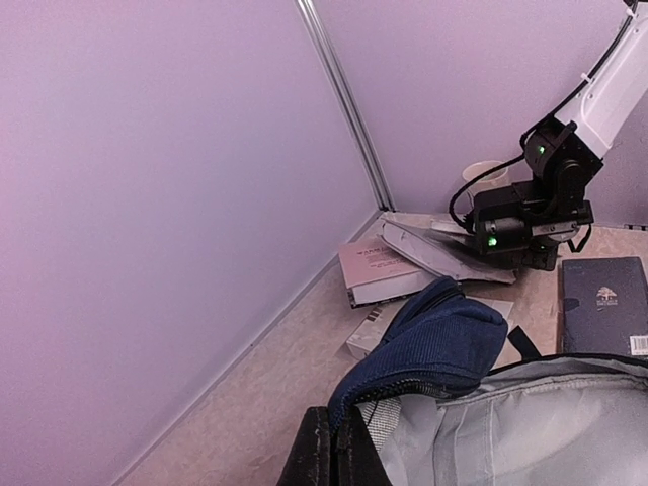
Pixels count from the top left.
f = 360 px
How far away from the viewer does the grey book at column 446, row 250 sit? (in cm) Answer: 55.7
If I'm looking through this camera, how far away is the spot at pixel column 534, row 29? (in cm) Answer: 48.9
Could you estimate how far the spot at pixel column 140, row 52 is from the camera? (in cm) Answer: 49.8
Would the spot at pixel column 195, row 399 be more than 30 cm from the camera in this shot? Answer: Yes.
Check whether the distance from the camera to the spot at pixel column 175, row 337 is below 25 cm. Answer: No.
